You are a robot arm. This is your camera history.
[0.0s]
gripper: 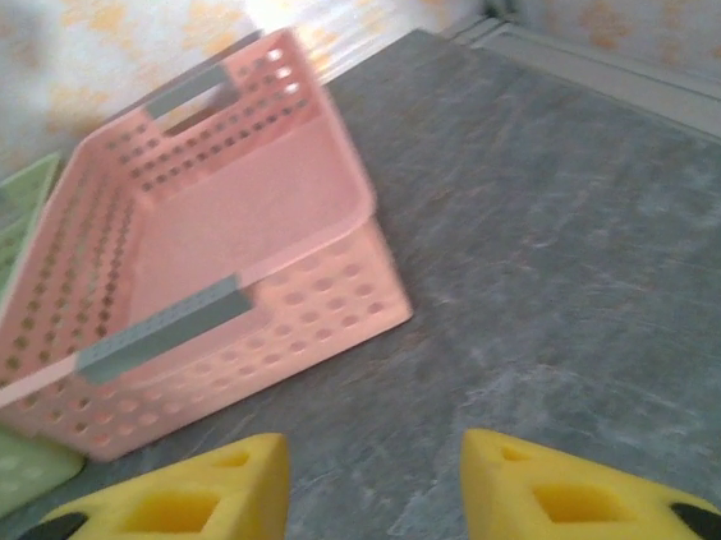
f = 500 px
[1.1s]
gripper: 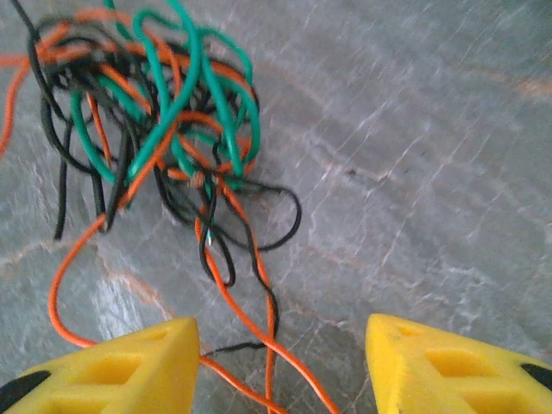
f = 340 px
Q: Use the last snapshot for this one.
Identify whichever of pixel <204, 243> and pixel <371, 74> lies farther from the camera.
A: pixel <371, 74>
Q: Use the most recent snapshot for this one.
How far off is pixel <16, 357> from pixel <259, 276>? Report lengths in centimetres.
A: around 9.8 cm
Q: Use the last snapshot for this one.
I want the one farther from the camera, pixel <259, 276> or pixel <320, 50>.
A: pixel <320, 50>
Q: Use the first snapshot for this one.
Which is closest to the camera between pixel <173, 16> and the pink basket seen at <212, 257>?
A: the pink basket seen at <212, 257>
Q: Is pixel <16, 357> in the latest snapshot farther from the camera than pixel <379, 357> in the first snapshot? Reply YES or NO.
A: NO
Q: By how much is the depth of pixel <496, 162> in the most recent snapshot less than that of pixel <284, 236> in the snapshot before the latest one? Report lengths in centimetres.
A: 22.6 cm
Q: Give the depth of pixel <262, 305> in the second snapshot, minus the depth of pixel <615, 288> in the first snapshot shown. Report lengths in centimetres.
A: -10.7 cm
